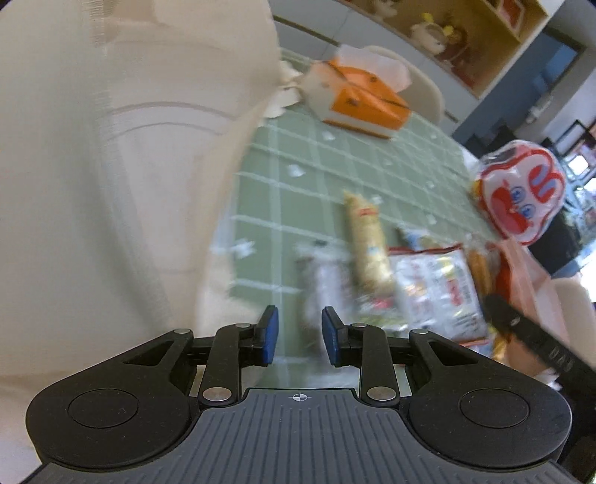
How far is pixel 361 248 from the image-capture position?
0.726 ft

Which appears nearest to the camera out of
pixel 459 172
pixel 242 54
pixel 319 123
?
pixel 242 54

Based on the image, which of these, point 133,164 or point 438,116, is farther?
point 438,116

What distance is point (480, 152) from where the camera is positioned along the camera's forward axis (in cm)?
192.1

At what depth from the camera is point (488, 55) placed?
99.2 cm

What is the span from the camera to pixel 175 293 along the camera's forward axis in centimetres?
15.1

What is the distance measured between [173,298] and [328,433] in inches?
5.07

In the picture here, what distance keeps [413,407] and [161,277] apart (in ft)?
0.49

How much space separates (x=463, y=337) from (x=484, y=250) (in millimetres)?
124

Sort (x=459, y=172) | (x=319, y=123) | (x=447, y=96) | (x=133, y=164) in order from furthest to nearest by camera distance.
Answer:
(x=447, y=96) → (x=459, y=172) → (x=319, y=123) → (x=133, y=164)

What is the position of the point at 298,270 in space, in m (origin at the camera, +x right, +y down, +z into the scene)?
(0.000, 0.018, 0.198)

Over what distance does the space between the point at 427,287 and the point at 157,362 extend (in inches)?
8.11

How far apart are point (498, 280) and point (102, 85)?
46.8 cm

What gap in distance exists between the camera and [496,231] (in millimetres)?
479

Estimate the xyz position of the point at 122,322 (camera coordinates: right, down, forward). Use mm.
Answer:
(-96, 42, 126)

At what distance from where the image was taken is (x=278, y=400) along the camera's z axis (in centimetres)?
5.8

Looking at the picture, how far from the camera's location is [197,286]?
156 mm

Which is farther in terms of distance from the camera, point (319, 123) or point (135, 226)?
point (319, 123)

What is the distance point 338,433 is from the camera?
0.156 feet

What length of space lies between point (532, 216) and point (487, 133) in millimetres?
2347

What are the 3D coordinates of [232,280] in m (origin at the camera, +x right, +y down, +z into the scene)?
(-0.040, 0.021, 0.167)

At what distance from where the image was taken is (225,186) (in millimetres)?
208
